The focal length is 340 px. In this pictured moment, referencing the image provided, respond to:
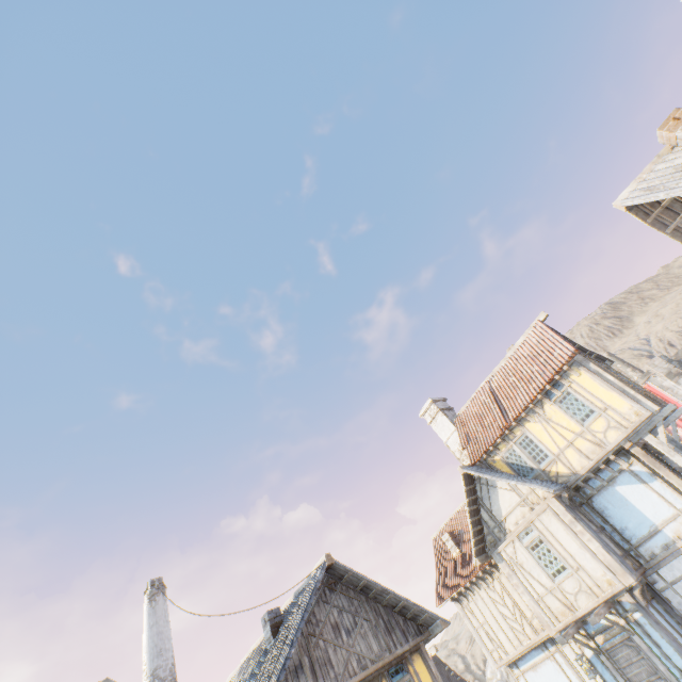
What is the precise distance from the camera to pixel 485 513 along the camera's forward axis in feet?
50.0

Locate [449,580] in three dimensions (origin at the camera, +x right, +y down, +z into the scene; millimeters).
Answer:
(5526, 12223, 17422)

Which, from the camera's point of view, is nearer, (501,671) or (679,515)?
(679,515)

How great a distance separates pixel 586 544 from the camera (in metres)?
12.0

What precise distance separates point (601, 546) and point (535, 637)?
5.78 metres

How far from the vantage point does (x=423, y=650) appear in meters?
11.1

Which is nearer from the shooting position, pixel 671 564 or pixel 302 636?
pixel 302 636

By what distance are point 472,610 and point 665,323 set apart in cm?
8307

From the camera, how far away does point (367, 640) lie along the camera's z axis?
10281mm

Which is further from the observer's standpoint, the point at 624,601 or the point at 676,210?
the point at 624,601

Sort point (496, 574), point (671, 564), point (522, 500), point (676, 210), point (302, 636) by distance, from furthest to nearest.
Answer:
point (496, 574) > point (522, 500) > point (671, 564) > point (302, 636) > point (676, 210)

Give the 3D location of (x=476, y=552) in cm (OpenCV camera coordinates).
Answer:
(585, 911, 1469)

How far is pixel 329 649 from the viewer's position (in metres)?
9.63

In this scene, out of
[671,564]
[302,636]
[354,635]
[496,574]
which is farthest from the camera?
[496,574]

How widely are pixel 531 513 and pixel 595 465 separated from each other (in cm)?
309

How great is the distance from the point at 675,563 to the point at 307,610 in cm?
1186

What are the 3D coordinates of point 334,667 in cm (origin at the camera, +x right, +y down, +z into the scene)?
(-19, 893, 933)

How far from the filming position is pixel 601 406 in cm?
1266

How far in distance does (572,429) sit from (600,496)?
250cm

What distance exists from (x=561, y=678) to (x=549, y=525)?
6694 mm

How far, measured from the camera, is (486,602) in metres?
15.8

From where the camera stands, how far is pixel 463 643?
64.2m

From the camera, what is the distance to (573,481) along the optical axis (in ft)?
42.4
